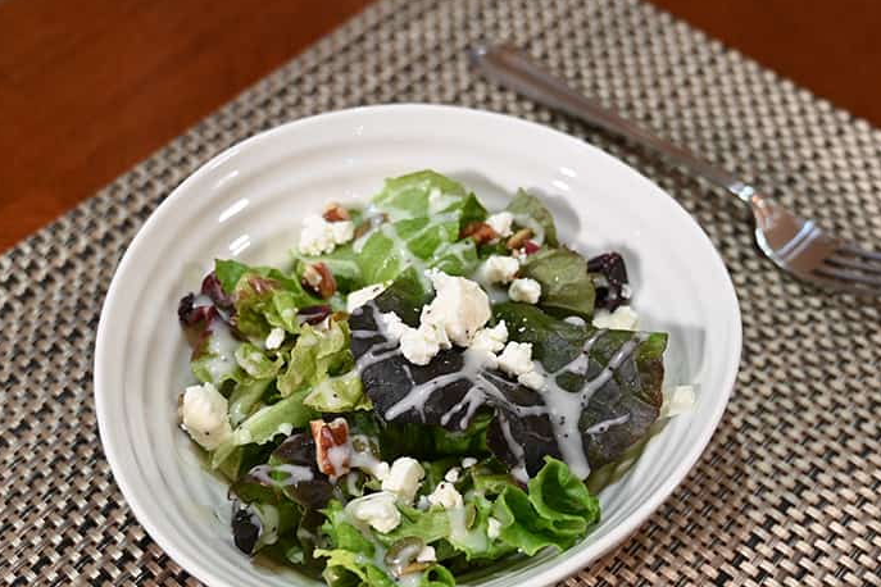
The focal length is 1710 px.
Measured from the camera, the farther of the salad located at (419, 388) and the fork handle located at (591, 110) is the fork handle.
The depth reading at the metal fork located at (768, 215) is 22.7in.
